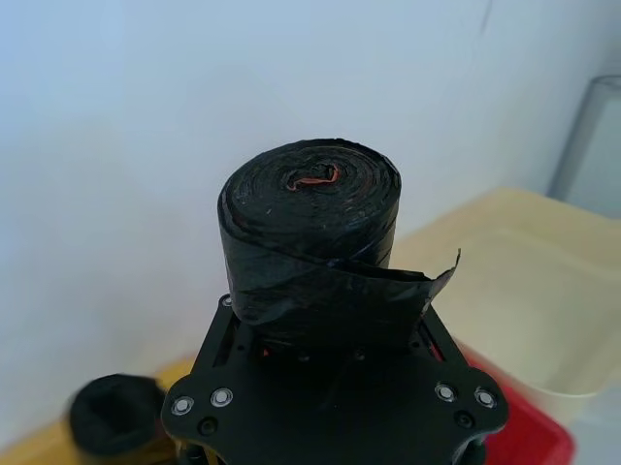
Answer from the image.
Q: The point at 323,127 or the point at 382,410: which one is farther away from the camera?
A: The point at 323,127.
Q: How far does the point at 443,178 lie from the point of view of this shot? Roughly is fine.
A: ~53cm.
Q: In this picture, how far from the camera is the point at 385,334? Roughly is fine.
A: ~11cm.
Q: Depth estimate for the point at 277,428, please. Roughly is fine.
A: ~9cm.
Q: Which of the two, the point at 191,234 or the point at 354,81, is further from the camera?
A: The point at 354,81.
